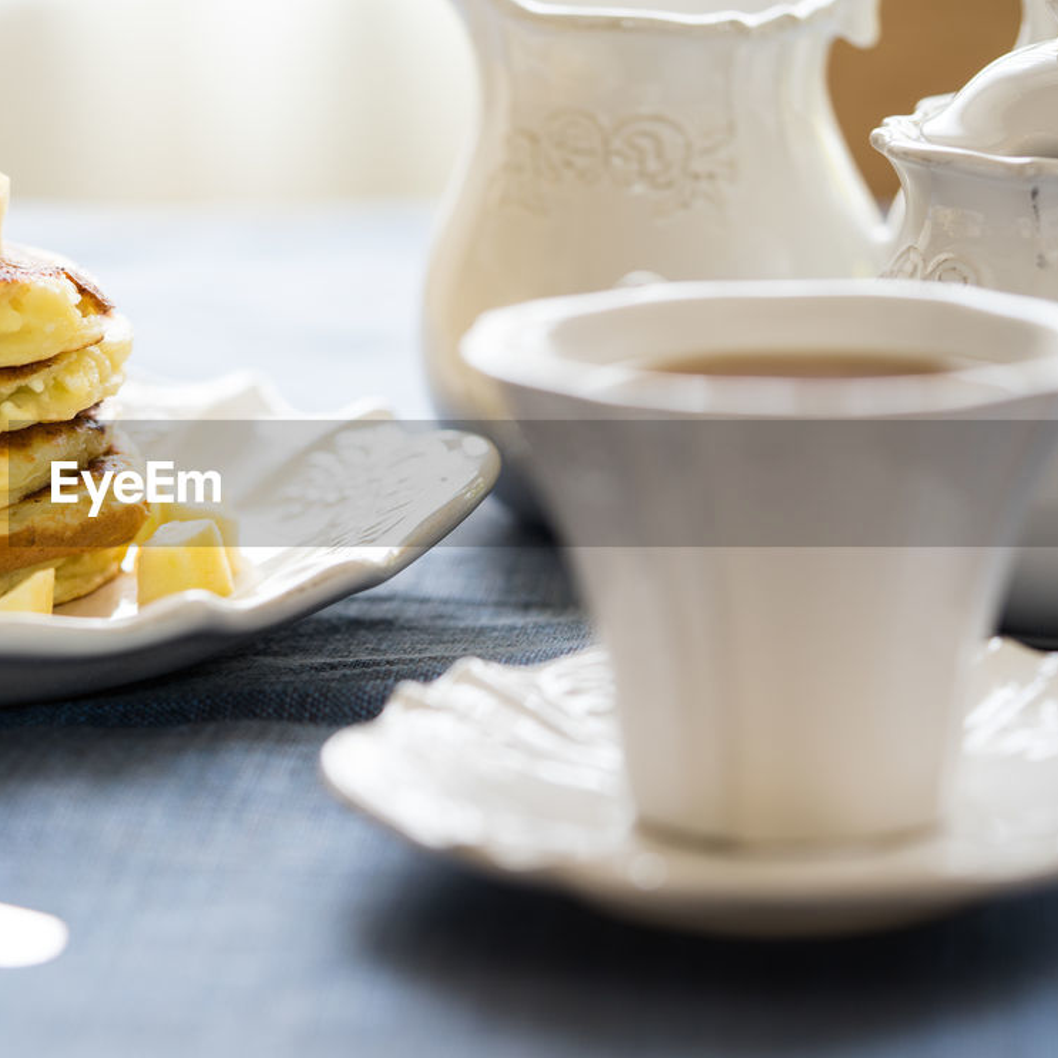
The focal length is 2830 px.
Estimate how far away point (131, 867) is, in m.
0.438
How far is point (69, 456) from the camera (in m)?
0.549
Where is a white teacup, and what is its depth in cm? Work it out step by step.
Pixel: (789, 526)
Opposite edges: (789, 837), (795, 285)
Size in the image = √((795 − 789)² + (837 − 285)²) = 552 px
True size ≈ 8.0 cm
Distance = focal length × true size / size in the image = 2830 × 8.0 / 552 = 41.0 cm
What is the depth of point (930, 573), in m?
0.406
